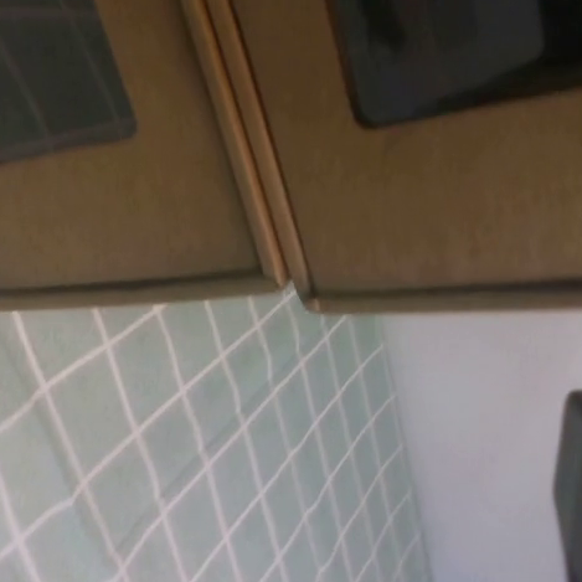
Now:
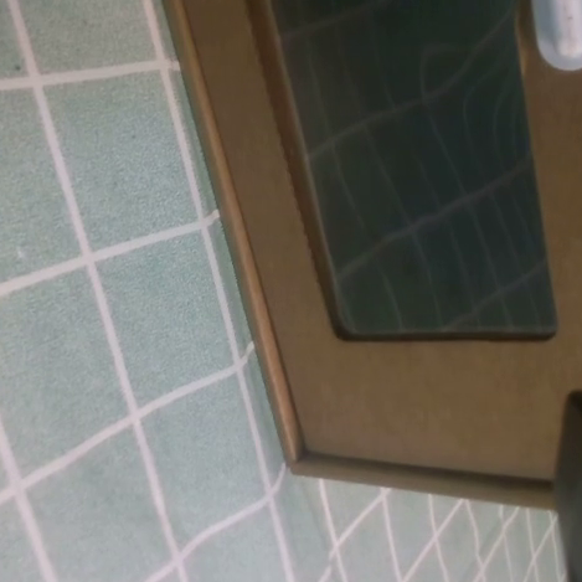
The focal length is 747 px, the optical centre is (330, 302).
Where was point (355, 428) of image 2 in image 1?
[14, 256]
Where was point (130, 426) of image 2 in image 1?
out of view
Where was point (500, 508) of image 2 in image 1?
[268, 372]
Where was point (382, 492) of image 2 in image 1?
[105, 340]
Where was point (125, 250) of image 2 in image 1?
out of view
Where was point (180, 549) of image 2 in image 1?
out of view
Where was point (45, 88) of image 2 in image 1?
out of view
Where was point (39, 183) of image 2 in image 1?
out of view
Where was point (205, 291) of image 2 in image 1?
out of view
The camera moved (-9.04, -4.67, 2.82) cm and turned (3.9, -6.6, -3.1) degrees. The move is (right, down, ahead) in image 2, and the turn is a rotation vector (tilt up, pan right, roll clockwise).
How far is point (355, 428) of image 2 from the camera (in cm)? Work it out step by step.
Same point in image 1: (14, 256)
Lens distortion: small
Without the rotation = (14, 256) rotated by (-3.9, 6.6, 3.1) degrees = (113, 294)
Shift in x = 113 − 355 = -242 px
Pixels from centre = 113 − 330 = -217 px
Depth = (focal length × move right − pixels from centre × move ahead) ÷ shift = (747 × (-9.04) − (-217) × 2.82) ÷ (-242) = (-6752.88 − (-611.94)) ÷ (-242) = -6140.94 ÷ (-242) = 25.4 cm
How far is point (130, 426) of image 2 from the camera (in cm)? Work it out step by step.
Same point in image 1: out of view, so can't triangulate
Estimated depth ≈ 22.1 cm
